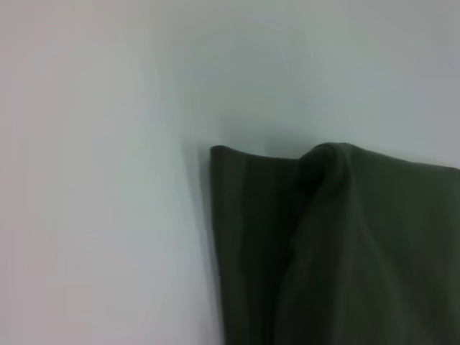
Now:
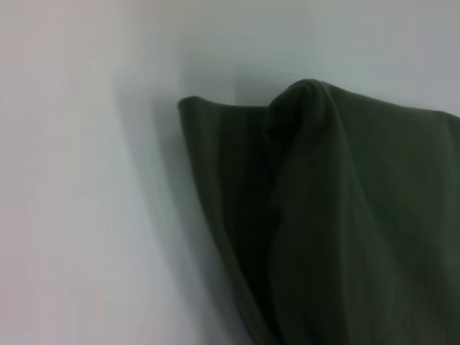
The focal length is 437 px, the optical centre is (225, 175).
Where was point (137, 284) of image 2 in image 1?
[186, 313]
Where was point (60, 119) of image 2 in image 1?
[128, 174]
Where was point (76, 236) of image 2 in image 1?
[139, 270]
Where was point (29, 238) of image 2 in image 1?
[103, 271]
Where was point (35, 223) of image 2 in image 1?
[108, 258]
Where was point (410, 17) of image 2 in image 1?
[418, 85]
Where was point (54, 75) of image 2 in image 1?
[125, 139]
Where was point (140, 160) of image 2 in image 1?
[189, 208]
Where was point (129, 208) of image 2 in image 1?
[180, 248]
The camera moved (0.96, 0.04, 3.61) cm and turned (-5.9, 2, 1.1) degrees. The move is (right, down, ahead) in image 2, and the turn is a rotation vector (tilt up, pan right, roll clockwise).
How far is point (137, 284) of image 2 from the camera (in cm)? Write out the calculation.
Same point in image 1: (186, 313)
Lens distortion: small
Corrected for the turn = (186, 313) rotated by (5.9, -2, -1.1) degrees = (174, 266)
Shift in x = 174 - 137 = 37 px
Pixels from centre = 174 - 225 = -51 px
Depth = (focal length * move right - pixels from centre * move ahead) / shift = (437 * 0.96 - (-51) * 3.61) / 37 = (419.52 - (-184.11)) / 37 = 603.63 / 37 = 16.3 cm
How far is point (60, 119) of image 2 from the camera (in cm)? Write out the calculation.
Same point in image 1: (128, 174)
Lens distortion: small
Corrected for the turn = (128, 174) rotated by (5.9, -2, -1.1) degrees = (111, 131)
Shift in x = 111 - 60 = 51 px
Pixels from centre = 111 - 225 = -114 px
Depth = (focal length * move right - pixels from centre * move ahead) / shift = (437 * 0.96 - (-114) * 3.61) / 51 = (419.52 - (-411.54)) / 51 = 831.06 / 51 = 16.3 cm
